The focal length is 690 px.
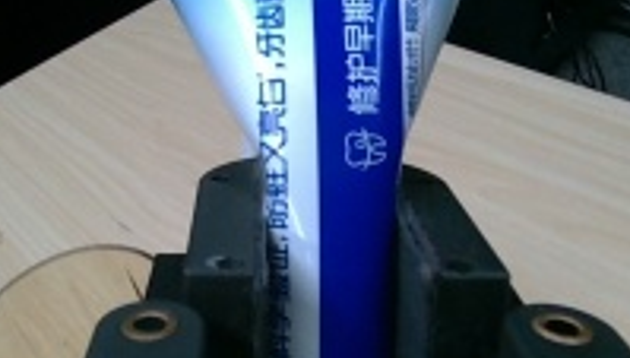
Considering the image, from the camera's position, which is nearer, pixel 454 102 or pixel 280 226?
pixel 280 226

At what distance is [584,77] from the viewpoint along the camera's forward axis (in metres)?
1.504

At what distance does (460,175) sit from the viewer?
0.395 metres

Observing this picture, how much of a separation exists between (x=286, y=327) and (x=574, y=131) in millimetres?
359

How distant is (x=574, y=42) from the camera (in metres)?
1.511

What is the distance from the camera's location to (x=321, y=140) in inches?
3.34

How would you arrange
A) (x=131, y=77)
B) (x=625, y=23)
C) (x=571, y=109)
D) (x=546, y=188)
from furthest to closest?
(x=625, y=23) → (x=131, y=77) → (x=571, y=109) → (x=546, y=188)

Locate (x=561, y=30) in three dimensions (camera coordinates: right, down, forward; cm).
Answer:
(50.8, -31.0, 147.5)

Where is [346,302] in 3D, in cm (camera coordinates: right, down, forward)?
(0.4, 1.5, 8.7)

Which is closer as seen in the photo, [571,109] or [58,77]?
[571,109]

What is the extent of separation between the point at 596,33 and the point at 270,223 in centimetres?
168.3

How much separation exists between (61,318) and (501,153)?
260mm

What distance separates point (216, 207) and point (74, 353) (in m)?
0.205

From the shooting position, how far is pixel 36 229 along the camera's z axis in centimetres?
40.6

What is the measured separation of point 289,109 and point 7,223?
382 millimetres

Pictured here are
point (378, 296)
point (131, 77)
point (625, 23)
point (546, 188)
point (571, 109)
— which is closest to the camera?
point (378, 296)

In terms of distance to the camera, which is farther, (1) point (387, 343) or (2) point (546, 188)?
(2) point (546, 188)

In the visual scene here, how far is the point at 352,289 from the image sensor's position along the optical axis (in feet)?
0.286

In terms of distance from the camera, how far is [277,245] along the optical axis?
0.086 metres

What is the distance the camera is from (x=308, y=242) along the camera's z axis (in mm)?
86

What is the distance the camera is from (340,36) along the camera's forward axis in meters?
0.083

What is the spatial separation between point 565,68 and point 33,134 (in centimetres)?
131.1

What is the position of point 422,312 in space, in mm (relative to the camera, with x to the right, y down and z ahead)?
(11, 14, 76)
